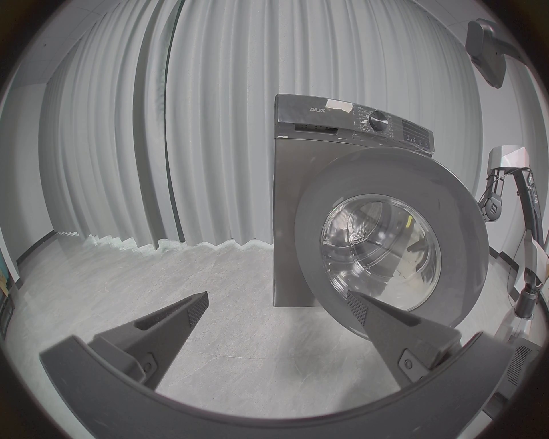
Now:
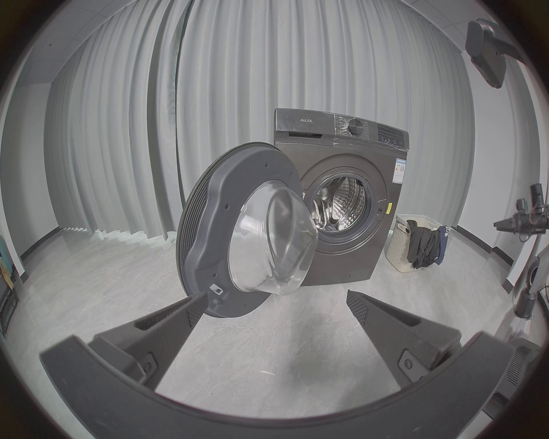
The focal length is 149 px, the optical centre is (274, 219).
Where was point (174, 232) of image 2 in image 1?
[166, 240]
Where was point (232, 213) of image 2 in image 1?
moved
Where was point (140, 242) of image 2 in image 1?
[132, 249]
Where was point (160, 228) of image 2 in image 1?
[150, 236]
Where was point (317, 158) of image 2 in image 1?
[330, 159]
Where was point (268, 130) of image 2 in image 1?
[268, 127]
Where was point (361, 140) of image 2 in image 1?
[385, 138]
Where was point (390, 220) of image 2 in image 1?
[409, 234]
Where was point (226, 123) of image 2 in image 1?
[219, 119]
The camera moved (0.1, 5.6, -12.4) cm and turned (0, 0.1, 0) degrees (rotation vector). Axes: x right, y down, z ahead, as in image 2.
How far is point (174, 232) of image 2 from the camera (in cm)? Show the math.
In image 1: (166, 240)
Lens distortion: too large to triangulate
Depth ≈ 121.1 cm
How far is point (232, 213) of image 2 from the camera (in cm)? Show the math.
In image 1: it moved, so can't triangulate
Depth ≈ 25.1 cm
